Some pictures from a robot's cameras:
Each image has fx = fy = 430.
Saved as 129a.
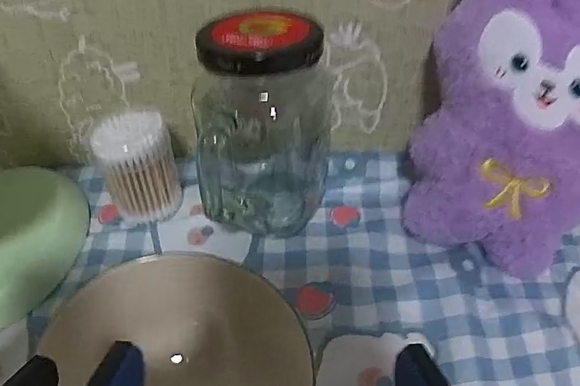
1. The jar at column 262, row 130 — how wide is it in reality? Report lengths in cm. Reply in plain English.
roughly 8 centimetres
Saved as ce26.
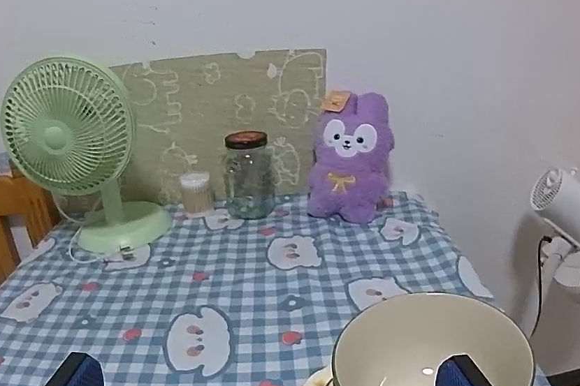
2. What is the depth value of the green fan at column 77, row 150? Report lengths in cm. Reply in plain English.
Looks like 55 centimetres.
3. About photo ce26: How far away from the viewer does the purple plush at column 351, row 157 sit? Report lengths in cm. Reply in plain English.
The camera is 68 centimetres from the purple plush at column 351, row 157.
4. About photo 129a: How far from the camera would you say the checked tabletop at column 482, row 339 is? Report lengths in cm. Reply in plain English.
Roughly 24 centimetres from the viewpoint.
